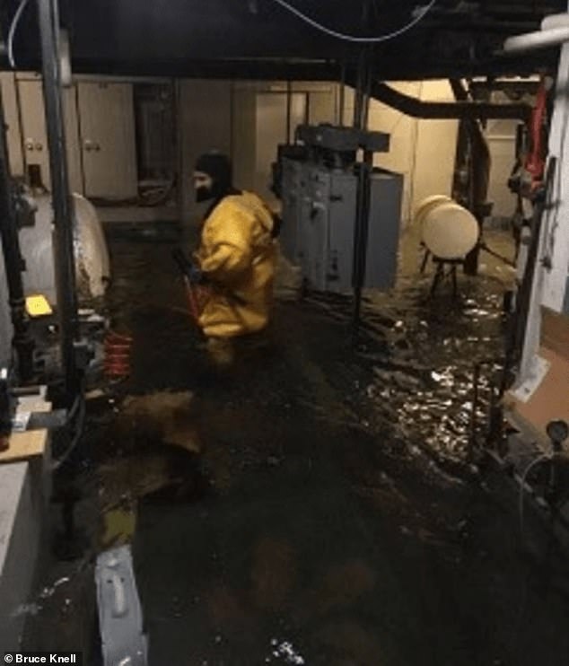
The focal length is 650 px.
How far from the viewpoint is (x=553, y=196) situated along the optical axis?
256 cm

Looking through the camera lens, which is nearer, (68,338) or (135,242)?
(68,338)

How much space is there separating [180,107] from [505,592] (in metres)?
6.67

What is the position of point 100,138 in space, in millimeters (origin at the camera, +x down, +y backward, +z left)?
(-2246, -7461, 2132)

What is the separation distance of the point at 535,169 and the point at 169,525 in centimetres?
211

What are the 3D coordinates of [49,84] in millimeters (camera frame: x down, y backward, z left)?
(-839, -2182, 793)

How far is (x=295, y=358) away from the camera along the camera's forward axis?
14.5 feet

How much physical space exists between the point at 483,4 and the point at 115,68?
264cm

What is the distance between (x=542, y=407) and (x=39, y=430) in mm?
1905

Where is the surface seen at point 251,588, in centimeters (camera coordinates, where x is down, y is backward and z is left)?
(93, -234, 12)

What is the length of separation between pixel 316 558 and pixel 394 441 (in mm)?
1025

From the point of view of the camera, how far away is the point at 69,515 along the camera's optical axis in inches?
106

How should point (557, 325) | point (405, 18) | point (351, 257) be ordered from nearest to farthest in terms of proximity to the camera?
point (557, 325) < point (405, 18) < point (351, 257)

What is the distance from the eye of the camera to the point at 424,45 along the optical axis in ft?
14.0

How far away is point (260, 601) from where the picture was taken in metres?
2.28

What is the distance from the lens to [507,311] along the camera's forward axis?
468cm

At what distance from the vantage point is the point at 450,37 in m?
4.16

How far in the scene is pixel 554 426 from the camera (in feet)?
7.56

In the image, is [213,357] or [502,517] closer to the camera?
[502,517]

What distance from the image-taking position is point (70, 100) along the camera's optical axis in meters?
7.28

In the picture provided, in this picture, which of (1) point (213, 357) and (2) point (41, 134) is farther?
(2) point (41, 134)

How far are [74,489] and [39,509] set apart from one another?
53cm

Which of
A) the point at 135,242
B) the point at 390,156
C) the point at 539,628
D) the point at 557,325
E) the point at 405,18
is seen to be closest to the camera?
the point at 539,628
